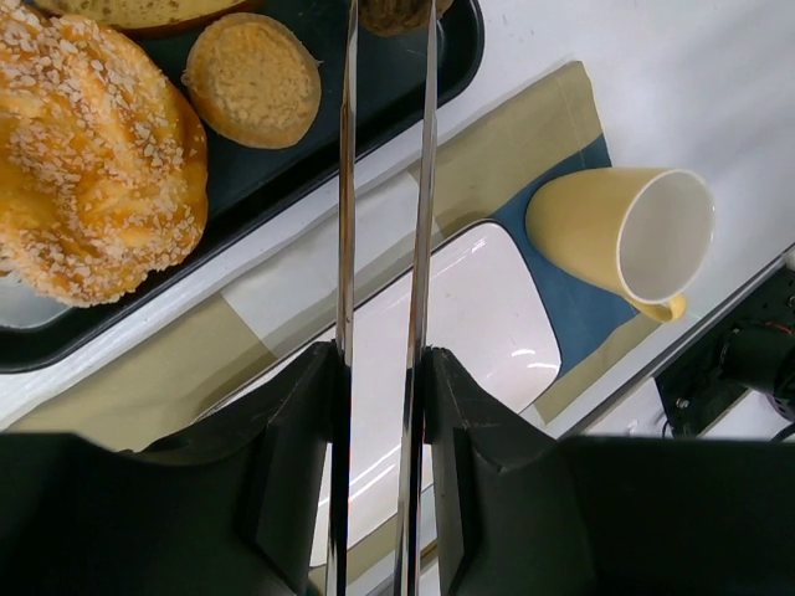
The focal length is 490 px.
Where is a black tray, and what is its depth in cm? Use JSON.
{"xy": [255, 185], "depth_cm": 28.7}
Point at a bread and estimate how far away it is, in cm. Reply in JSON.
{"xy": [252, 80], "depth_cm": 23.9}
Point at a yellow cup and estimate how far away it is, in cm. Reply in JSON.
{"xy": [605, 214], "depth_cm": 28.5}
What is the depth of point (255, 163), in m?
0.283
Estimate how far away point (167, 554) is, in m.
0.055
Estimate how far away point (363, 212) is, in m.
0.308
